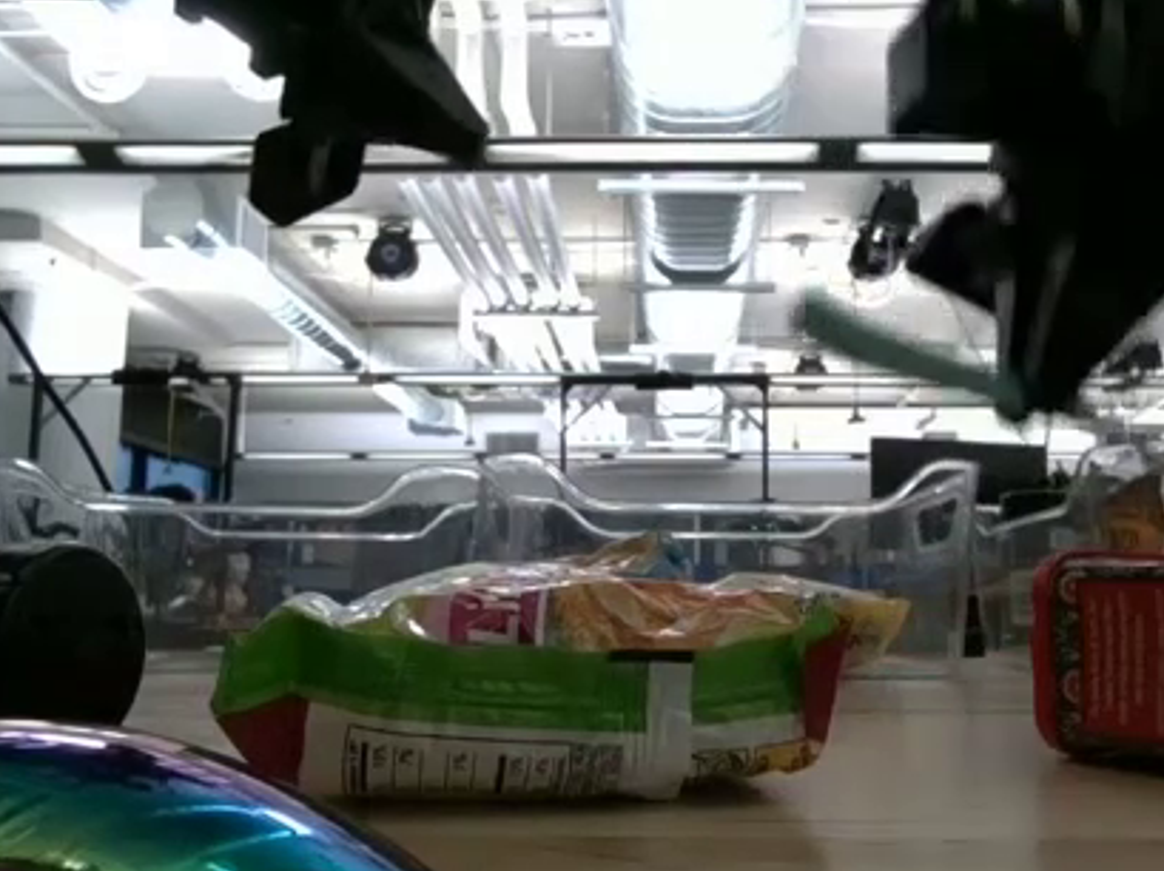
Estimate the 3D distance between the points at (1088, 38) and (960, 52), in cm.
4.3
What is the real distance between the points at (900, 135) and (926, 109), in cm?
1.5
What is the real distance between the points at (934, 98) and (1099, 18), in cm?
5.4
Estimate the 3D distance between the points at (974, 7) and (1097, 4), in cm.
5.4
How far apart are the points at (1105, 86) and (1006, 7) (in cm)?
4.5
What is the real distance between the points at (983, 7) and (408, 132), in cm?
24.8
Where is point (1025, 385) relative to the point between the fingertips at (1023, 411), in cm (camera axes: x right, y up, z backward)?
-0.2, 0.8, 0.8
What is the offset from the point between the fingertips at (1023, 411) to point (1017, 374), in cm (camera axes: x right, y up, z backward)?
0.0, 1.3, -0.5
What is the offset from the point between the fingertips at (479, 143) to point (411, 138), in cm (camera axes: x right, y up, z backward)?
-3.0, 0.1, 0.3
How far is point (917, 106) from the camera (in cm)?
32.0
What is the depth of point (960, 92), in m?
0.31
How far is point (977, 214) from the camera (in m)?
0.38
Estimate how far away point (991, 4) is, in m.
0.28
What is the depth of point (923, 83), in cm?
30.1
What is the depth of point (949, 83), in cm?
30.6
